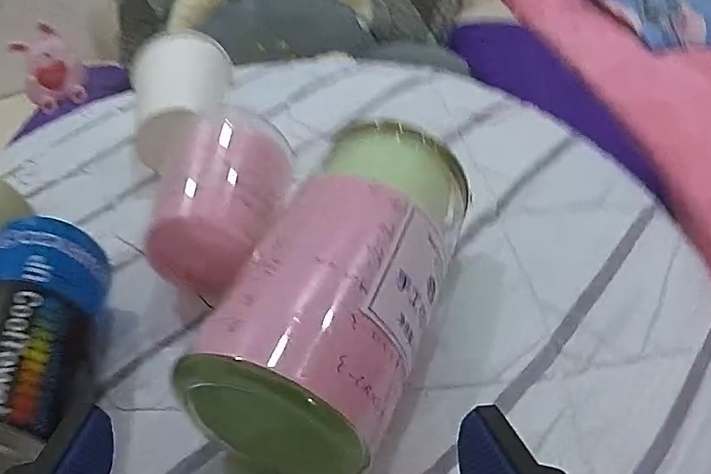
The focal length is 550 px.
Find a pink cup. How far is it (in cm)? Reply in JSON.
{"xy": [226, 180], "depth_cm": 23.2}
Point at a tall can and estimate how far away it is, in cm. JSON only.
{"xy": [294, 374], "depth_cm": 13.9}
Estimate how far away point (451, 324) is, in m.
0.21
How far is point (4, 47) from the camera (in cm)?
122.8
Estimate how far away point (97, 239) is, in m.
0.31
